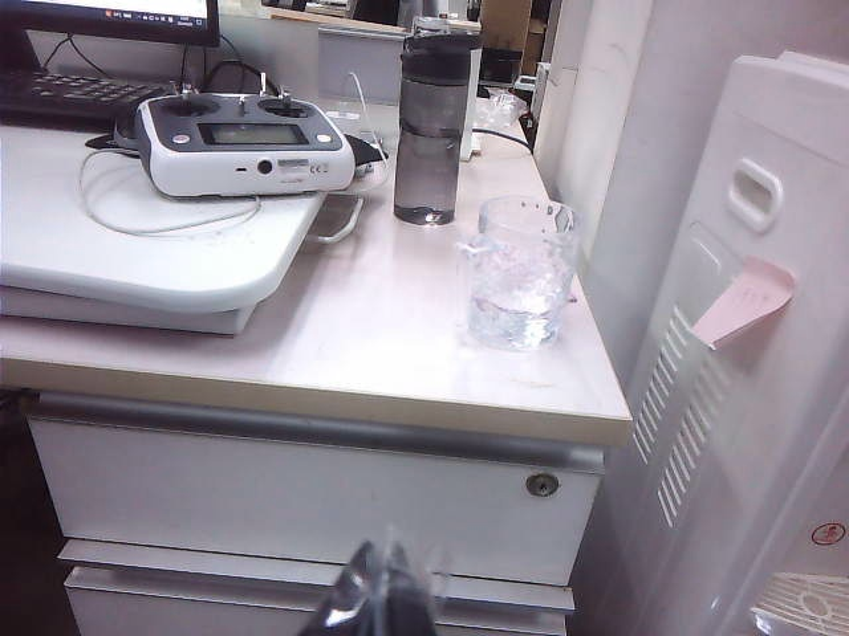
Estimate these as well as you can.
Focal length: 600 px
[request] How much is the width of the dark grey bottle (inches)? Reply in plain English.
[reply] I'd put it at 2.7 inches.
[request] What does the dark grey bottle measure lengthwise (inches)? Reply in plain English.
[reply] My estimate is 7.6 inches.
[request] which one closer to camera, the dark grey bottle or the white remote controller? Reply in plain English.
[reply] The white remote controller sits closer.
